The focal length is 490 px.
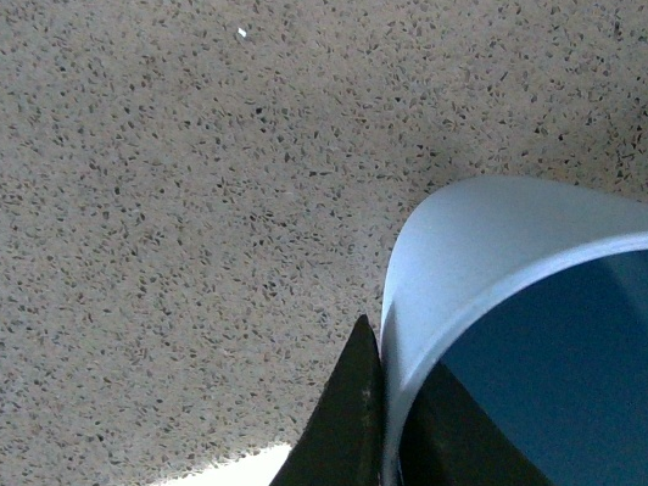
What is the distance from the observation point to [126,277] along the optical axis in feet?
0.65

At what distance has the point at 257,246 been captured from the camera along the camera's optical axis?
197 mm

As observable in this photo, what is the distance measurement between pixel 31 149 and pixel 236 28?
0.310 feet

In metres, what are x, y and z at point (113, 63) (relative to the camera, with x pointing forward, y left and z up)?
(0.188, 0.082, 0.070)

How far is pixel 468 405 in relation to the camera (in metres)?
0.07

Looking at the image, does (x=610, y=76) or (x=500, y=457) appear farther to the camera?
(x=610, y=76)

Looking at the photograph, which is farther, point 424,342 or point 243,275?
point 243,275

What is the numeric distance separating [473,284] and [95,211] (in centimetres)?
16.9

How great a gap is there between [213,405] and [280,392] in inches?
1.13

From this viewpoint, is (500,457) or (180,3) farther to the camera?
(180,3)

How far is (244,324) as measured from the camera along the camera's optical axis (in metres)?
0.20

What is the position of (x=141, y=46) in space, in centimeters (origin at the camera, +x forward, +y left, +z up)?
(18.7, 7.1, 7.6)

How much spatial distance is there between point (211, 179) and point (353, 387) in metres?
0.14

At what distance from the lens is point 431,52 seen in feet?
0.61

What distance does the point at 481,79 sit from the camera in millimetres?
186

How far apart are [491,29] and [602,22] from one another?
43 millimetres

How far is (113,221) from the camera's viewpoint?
0.642 feet

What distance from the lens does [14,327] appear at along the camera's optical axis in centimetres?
20.1

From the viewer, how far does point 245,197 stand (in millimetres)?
194

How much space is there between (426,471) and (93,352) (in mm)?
175

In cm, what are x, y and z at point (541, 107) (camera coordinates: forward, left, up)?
(18.7, -8.5, 5.3)
